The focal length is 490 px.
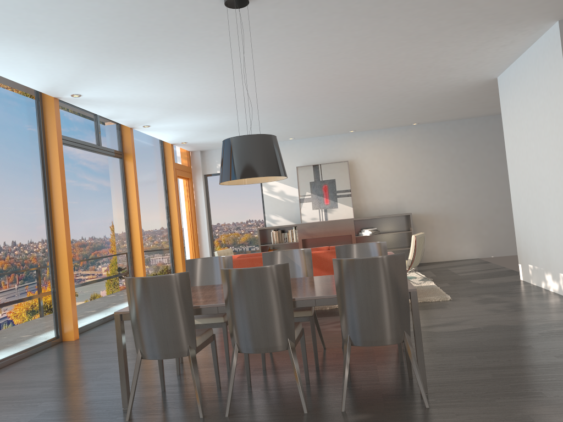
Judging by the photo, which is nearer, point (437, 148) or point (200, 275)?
point (200, 275)

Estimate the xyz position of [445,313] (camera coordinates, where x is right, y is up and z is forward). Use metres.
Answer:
(1.90, -1.24, 5.65)

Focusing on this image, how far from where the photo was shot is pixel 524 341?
4.24m

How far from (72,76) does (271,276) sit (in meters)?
3.87

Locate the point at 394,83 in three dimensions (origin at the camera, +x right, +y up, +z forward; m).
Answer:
(1.70, 1.85, 7.34)

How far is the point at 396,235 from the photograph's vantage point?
11.0 m

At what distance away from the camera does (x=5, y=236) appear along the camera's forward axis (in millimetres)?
5450

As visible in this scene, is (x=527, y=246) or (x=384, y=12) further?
(x=527, y=246)

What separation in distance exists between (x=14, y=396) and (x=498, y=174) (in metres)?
10.1

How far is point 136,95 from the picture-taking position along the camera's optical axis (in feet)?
21.8

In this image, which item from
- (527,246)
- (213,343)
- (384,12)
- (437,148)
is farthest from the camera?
(437,148)

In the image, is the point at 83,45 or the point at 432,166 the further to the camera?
the point at 432,166

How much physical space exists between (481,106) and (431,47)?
4.46 meters

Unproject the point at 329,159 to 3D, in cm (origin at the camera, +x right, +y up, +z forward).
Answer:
(113, 112, 1141)

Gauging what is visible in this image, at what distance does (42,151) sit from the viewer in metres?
6.27

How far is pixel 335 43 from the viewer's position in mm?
5390

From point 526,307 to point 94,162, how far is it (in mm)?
6310

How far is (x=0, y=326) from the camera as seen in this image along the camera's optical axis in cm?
524

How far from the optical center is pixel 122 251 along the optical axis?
8.19 metres

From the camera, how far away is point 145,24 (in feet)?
14.5

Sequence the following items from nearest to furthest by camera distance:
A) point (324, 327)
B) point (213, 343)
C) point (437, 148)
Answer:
point (213, 343) → point (324, 327) → point (437, 148)

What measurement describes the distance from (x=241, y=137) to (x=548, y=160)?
422cm

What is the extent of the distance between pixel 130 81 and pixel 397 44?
3231 mm
